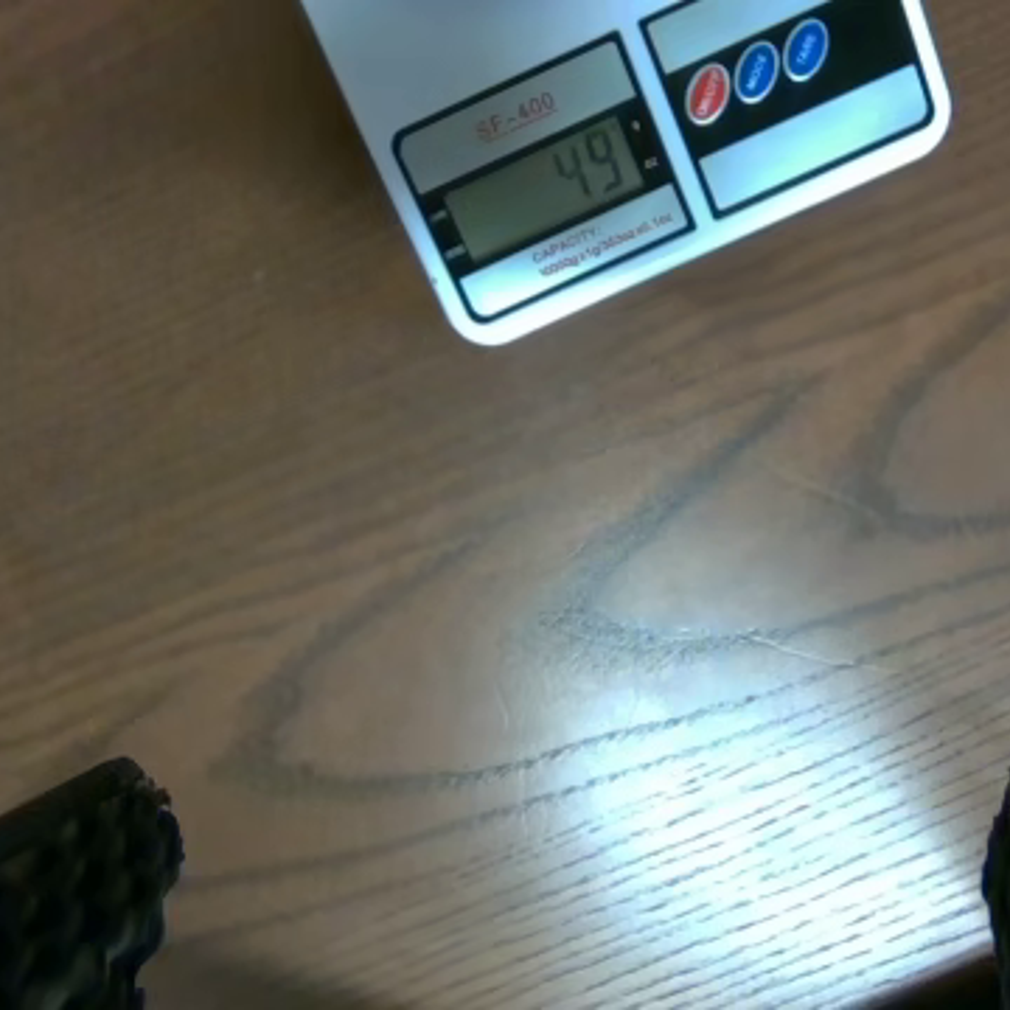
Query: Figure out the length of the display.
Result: 0.051 m
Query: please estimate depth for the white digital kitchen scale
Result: 0.246 m
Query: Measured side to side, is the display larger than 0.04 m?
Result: no
